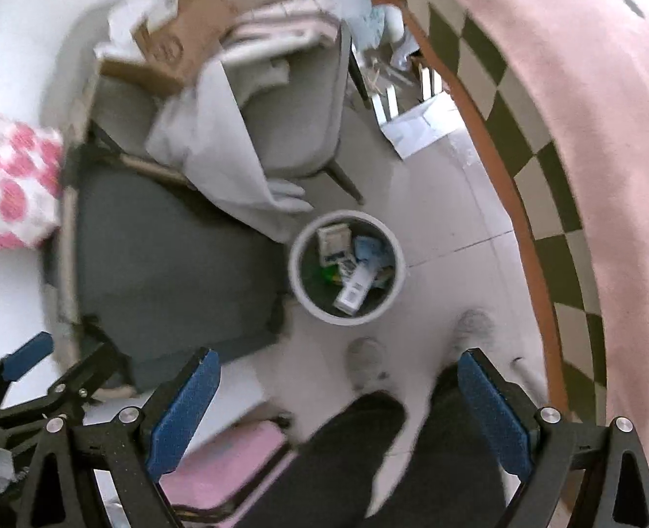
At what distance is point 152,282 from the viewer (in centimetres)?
49.4

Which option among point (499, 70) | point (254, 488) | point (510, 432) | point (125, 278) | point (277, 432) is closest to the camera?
point (510, 432)

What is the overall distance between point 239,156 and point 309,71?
22.1 centimetres

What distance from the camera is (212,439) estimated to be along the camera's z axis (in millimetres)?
783

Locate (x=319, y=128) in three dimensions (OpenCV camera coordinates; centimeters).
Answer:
(-1.0, -23.8, 49.8)

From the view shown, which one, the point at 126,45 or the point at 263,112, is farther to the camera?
the point at 263,112

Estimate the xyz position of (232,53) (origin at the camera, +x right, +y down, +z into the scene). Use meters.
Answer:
(-0.158, -0.348, 0.398)

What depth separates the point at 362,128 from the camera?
0.906 metres

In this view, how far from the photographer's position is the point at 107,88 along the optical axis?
39.8cm

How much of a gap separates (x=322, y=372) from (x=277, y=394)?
200 millimetres

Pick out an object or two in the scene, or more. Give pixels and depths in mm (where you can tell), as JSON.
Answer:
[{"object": "white cloth", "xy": [223, 164], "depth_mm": 504}, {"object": "brown cardboard box", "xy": [179, 44], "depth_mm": 370}, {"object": "small white box", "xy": [333, 240], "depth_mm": 710}, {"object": "pink bench", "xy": [634, 179]}, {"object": "grey upholstered chair", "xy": [309, 130], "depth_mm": 504}, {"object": "barcode", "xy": [354, 293], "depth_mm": 680}]

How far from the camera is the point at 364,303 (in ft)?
2.322

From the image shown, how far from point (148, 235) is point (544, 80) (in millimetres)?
593

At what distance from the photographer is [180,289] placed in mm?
561

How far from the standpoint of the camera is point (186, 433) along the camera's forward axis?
0.077 metres

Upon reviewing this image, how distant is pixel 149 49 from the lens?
33.7 cm

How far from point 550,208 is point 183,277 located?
60.5 cm

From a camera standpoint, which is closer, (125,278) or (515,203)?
(515,203)
